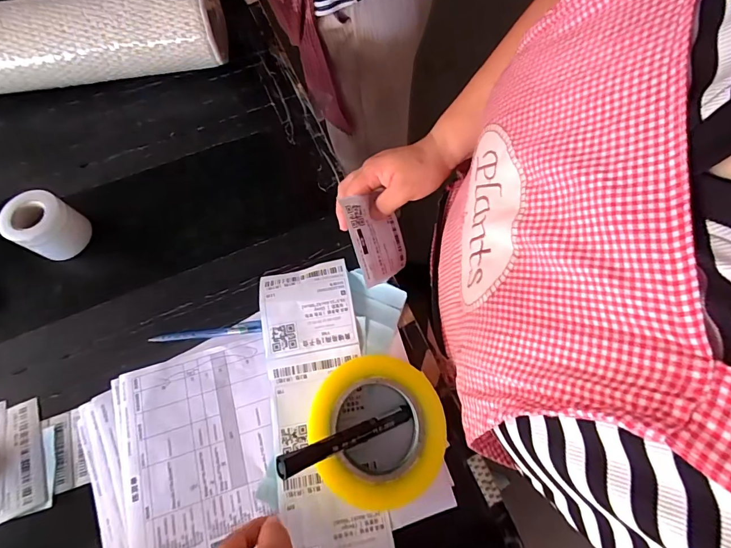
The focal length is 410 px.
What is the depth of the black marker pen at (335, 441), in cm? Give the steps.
Opposite edges: (277, 471), (410, 407)
Physical size across the line of sight ≈ 13.2 cm
Size in the image = √((410 − 277)² + (471 − 407)²) = 148 px
Depth = focal length × physical size / size in the image = 410 × 13.2 / 148 = 36.6 cm
